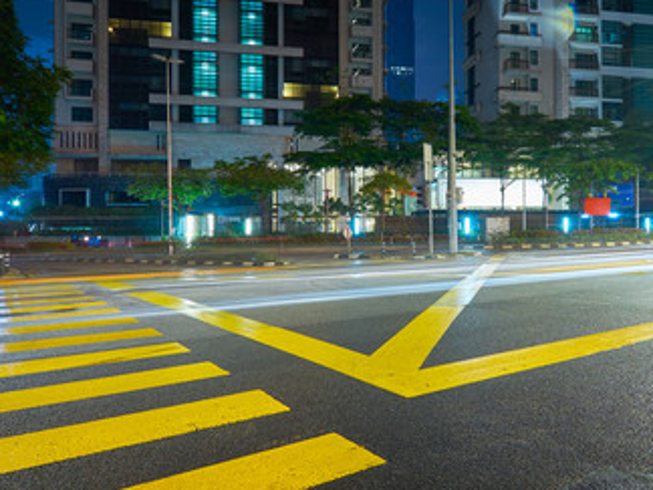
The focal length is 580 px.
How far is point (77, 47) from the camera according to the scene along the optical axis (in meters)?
59.8

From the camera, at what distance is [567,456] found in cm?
364

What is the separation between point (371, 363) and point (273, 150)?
160 ft

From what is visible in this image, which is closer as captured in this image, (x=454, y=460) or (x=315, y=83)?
(x=454, y=460)

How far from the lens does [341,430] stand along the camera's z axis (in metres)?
4.26

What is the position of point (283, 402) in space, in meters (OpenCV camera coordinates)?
(-0.34, 1.30, 4.95)

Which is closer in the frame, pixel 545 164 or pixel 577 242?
pixel 577 242

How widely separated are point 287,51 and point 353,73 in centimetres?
938

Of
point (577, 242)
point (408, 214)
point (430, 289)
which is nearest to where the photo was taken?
point (430, 289)

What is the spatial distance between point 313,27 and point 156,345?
2250 inches

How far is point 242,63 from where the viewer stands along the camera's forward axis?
2151 inches

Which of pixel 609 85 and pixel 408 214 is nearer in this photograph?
pixel 408 214

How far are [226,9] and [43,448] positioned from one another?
56.0 meters

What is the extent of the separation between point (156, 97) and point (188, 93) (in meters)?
3.07

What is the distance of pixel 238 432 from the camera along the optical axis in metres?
4.31

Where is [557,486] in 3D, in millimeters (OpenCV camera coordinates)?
(1324, 1379, 3253)

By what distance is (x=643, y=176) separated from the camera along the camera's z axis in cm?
3947

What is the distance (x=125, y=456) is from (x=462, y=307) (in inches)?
263

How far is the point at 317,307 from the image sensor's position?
10144 millimetres

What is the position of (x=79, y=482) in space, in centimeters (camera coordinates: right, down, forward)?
(-142, 138, 366)

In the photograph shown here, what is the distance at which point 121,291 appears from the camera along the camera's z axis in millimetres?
13781

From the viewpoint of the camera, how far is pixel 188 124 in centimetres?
5301

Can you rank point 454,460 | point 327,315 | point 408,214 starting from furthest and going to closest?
point 408,214 > point 327,315 > point 454,460
